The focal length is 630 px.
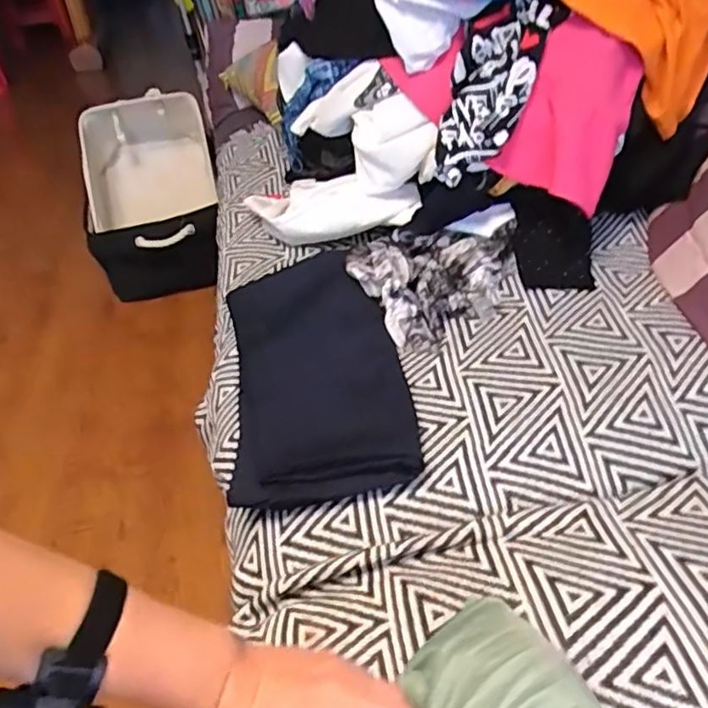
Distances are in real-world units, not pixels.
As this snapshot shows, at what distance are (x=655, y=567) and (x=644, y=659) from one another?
3.28 inches

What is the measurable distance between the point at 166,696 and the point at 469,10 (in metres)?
0.78

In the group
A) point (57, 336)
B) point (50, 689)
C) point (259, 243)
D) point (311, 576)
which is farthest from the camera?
point (57, 336)

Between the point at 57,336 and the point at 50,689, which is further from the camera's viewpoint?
the point at 57,336

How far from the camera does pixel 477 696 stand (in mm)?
429

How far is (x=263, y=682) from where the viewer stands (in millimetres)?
408

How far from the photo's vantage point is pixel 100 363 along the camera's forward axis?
1472 mm

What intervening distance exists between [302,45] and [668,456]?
0.85 meters

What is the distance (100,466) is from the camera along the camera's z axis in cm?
127.8

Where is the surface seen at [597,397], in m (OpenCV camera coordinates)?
(0.263, 0.047, 0.683)

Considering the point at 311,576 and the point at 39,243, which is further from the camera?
the point at 39,243

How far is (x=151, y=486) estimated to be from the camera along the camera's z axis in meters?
1.25

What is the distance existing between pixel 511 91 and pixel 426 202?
6.92 inches

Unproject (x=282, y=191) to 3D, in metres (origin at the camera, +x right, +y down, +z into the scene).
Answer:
(-0.122, -0.278, 1.078)

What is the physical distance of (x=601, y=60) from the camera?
75.8 cm

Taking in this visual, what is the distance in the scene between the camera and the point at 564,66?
2.509 feet

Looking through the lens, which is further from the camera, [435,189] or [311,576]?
[435,189]

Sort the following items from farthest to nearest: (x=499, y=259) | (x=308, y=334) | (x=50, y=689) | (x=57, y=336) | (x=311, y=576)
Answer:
(x=57, y=336), (x=499, y=259), (x=308, y=334), (x=311, y=576), (x=50, y=689)

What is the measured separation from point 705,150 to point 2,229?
1.79 metres

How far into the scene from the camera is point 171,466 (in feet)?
4.11

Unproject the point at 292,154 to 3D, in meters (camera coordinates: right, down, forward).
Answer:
(-0.109, -0.353, 1.119)

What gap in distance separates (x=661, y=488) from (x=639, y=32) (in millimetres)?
563

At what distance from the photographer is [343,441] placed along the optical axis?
631 mm
